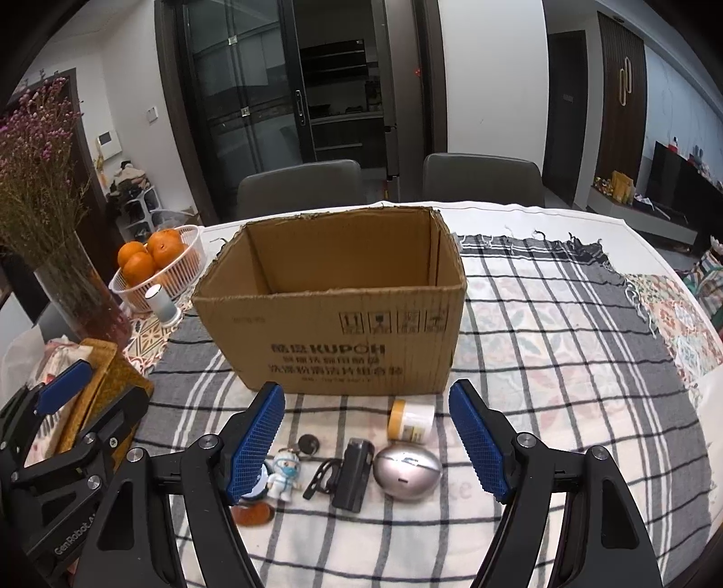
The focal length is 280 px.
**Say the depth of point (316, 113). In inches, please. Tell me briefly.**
The estimated depth of point (316, 113) from the camera is 108.9in.

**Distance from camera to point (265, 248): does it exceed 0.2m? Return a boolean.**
true

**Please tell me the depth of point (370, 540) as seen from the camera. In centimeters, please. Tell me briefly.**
From where the picture was taken, point (370, 540) is about 18.7cm away.

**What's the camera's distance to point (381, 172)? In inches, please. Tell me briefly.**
Point (381, 172) appears at a camera distance of 116.4in.

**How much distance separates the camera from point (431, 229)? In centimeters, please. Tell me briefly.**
Point (431, 229) is at a depth of 30.0cm.

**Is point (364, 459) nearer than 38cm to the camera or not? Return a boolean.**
true

